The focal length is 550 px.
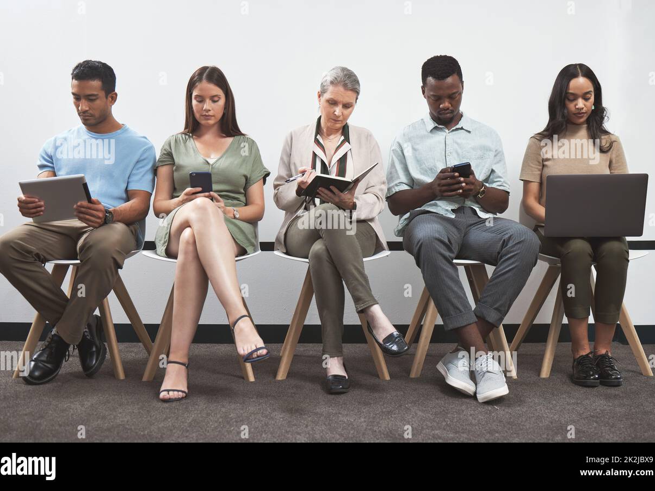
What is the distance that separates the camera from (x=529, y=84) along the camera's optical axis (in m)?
2.98

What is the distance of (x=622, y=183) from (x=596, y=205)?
0.40 feet

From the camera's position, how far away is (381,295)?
303 cm

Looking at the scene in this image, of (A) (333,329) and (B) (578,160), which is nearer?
(A) (333,329)

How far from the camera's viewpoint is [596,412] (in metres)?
1.88

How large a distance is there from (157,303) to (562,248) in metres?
2.07

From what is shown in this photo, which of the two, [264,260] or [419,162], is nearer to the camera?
[419,162]

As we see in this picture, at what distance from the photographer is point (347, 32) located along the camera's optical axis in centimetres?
294

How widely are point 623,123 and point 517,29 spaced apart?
0.76 m

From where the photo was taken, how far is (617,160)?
8.35 feet

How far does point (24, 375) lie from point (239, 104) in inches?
65.7

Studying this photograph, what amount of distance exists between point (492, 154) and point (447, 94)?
338 mm

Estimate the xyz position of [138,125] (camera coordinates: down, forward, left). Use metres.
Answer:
(-0.65, 2.96, 1.02)

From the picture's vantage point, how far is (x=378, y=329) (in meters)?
2.04

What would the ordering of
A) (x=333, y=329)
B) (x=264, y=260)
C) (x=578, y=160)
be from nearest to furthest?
(x=333, y=329) → (x=578, y=160) → (x=264, y=260)

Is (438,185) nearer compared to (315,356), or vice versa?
(438,185)

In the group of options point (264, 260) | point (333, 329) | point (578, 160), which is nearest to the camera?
point (333, 329)

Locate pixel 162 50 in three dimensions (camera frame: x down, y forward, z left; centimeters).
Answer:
(-103, 292, 87)

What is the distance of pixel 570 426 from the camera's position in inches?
68.7

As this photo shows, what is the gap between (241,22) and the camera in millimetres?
2918

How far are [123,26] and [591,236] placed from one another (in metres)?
2.52

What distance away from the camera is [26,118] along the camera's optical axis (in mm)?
2950

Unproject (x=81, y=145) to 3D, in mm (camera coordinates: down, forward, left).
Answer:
(-441, 2423, 1082)
